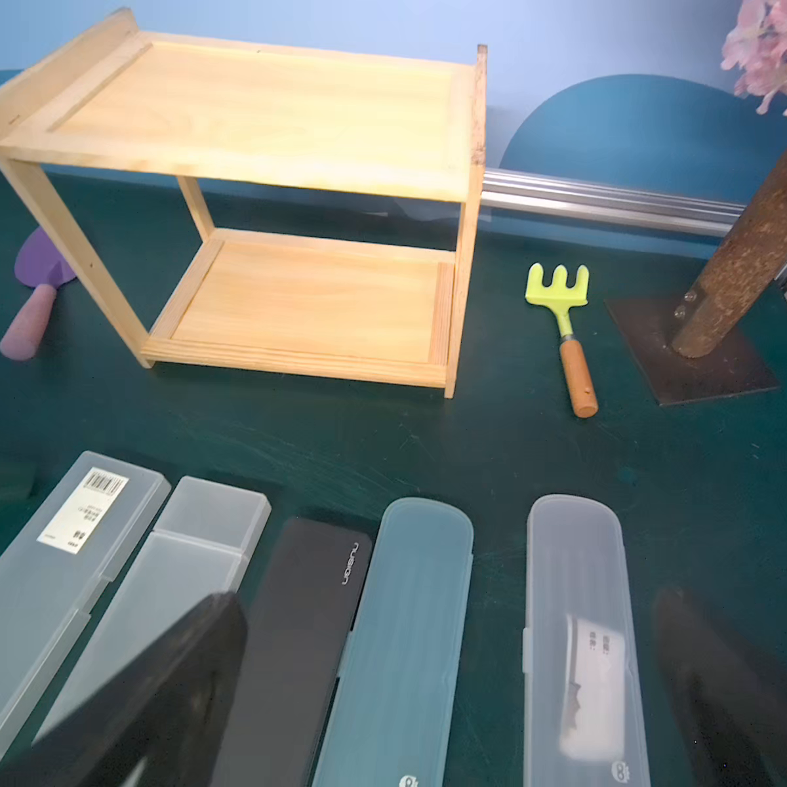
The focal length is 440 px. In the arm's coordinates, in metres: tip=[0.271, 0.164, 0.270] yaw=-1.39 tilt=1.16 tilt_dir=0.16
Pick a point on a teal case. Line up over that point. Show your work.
Teal case: at (385, 744)
Spot straight below the gripper: (419, 720)
Gap right in the image: about -0.021 m
Gap up in the image: about -0.011 m
Image right, in the arm's axes = (cos(yaw), sin(yaw)) = (cos(-1.39), sin(-1.39)) = (0.180, -0.984)
Image up, in the arm's axes = (-sin(yaw), cos(yaw)) = (0.984, 0.180)
Move = gap right * image right + gap up * image up = -0.021 * (0.180, -0.984) + (-0.011) * (0.984, 0.180) = (-0.015, 0.019) m
New position = tip + move = (0.271, 0.164) + (-0.015, 0.019) = (0.256, 0.183) m
Length of the move = sqrt((-0.015)^2 + 0.019^2) = 0.024 m
Lined up to begin with (within 0.02 m)? 0.024 >= 0.02, so no
